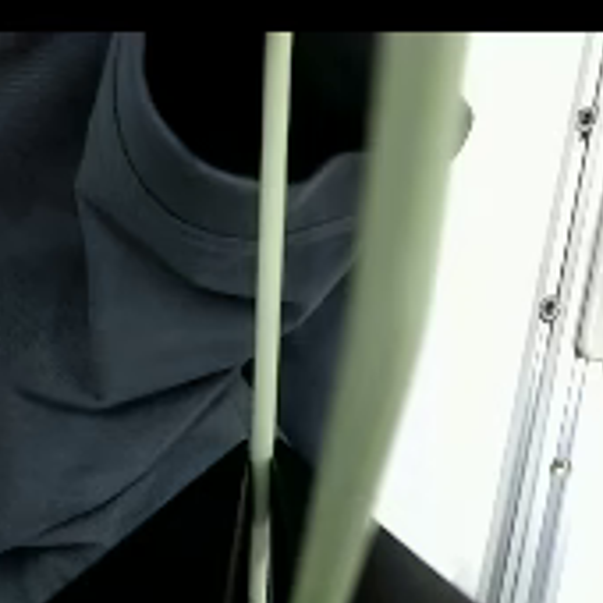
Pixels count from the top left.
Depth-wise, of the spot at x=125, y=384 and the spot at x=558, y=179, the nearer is the spot at x=125, y=384.
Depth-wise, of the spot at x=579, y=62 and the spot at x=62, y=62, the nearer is the spot at x=62, y=62.
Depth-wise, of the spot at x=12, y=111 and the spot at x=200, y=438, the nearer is the spot at x=12, y=111.
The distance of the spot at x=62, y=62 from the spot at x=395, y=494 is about 173 mm.
